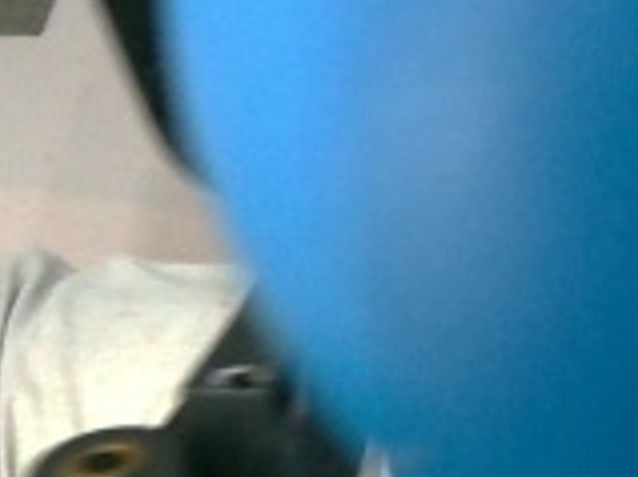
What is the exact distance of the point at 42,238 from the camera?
1203mm

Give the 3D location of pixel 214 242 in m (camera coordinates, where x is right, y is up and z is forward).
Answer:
(-0.122, -0.005, 1.141)

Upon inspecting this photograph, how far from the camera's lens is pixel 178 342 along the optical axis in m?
0.46

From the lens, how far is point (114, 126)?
49.42 inches

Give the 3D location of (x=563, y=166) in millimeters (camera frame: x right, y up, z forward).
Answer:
(12, 4, 43)

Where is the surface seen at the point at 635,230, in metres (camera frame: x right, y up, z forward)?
(0.016, 0.000, 0.043)

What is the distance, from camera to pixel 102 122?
126.4 cm

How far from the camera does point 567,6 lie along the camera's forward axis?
1.60 inches

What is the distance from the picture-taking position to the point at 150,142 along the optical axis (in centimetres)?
123.0

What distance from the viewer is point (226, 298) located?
478 mm

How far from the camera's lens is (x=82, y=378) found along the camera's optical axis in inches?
17.75

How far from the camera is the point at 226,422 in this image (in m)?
0.09
